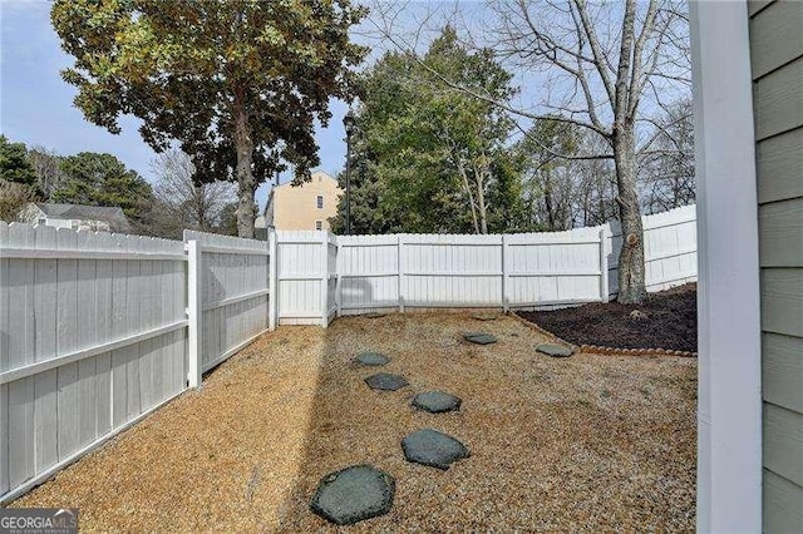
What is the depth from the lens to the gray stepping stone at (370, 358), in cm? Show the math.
Opposite edges: (354, 359), (390, 359)
Real size across the line of sight: about 40.2 cm
Size in the image = 390 - 354 = 36 px
Focal length: about 390 px
Depth = focal length * real size / size in the image = 390 * 40.2 / 36 = 435.5 cm
